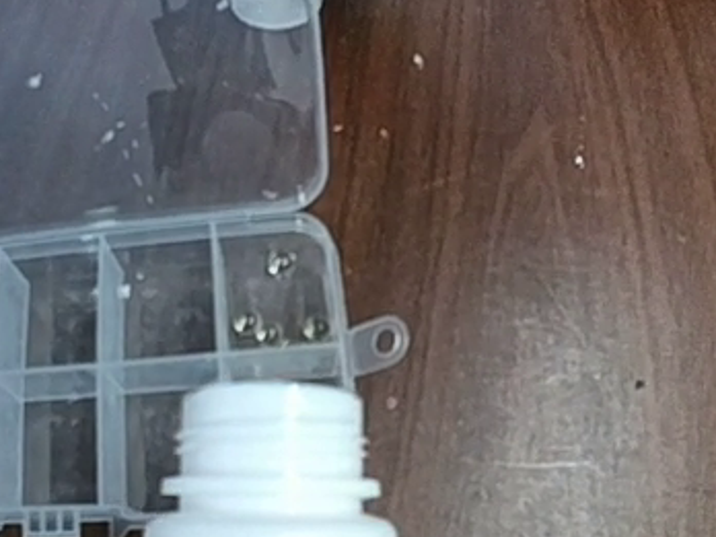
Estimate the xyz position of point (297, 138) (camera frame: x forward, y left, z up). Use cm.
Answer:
(15.3, 1.3, 2.9)

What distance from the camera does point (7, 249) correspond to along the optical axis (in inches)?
5.96

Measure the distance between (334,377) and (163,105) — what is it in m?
0.071

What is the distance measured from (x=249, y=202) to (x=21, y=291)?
2.39 inches

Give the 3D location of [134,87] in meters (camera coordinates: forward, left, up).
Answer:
(0.142, 0.048, 0.040)

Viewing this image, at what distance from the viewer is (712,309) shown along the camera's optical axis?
0.563 feet

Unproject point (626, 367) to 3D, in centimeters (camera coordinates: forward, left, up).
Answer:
(16.2, -6.7, -2.3)

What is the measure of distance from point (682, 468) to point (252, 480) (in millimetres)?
120

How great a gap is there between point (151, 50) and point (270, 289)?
0.061 metres

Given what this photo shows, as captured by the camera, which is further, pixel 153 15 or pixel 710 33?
pixel 710 33

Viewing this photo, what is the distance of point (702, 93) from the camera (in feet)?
0.680

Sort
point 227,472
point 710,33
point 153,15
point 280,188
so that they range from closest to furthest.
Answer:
point 227,472 → point 153,15 → point 280,188 → point 710,33

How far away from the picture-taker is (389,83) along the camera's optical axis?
196 mm

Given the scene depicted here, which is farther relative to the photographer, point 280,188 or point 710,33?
point 710,33

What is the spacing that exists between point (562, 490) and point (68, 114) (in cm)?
14.0

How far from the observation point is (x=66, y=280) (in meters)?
0.160

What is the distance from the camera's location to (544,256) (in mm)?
174

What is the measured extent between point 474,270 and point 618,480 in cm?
6.1

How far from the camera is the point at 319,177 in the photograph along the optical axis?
6.24 inches

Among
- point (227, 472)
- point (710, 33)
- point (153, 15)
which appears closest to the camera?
point (227, 472)

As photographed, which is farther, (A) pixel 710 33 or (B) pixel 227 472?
(A) pixel 710 33

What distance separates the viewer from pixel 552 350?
0.163 meters

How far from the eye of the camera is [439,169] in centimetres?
18.3
